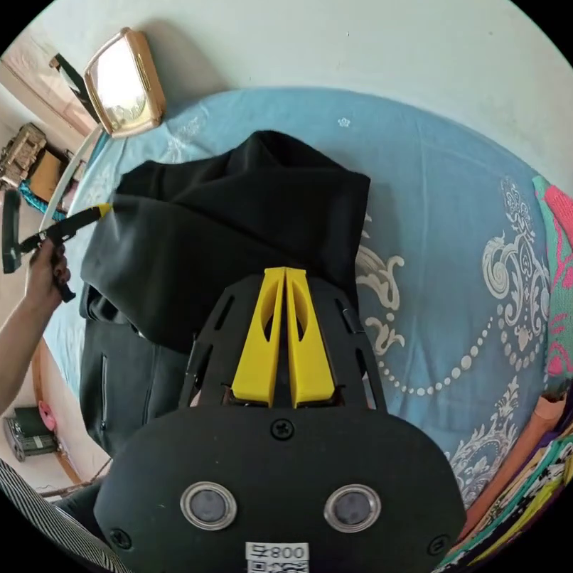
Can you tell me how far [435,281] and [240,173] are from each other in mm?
399

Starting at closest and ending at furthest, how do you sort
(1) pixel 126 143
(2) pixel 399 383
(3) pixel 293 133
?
(2) pixel 399 383, (3) pixel 293 133, (1) pixel 126 143

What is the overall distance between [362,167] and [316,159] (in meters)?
0.108

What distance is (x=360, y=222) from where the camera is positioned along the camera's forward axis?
1.018 feet

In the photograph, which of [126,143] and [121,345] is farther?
[126,143]

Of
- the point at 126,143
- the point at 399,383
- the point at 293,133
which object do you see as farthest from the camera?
the point at 126,143

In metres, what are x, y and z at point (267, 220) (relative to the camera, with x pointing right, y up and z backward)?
(-0.031, 0.107, -0.313)

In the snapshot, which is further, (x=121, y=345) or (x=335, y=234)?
(x=121, y=345)

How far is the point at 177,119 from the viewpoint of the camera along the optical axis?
53.6cm

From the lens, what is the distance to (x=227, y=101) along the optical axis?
0.492m

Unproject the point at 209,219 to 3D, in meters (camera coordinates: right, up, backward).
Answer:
(-0.134, 0.116, -0.319)

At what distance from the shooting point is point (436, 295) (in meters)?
0.297

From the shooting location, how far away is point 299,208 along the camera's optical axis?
0.309 metres

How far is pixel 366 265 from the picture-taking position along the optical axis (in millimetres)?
334

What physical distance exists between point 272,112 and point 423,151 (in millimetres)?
414

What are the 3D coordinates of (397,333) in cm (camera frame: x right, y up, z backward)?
(18.8, -8.2, -30.6)

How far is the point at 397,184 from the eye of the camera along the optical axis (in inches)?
13.28

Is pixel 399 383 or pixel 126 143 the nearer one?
pixel 399 383

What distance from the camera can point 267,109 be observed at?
441 mm

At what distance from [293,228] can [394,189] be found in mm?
232

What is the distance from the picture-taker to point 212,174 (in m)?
0.361

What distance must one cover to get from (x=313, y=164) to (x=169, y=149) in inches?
21.06

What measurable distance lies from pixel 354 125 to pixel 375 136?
63 millimetres
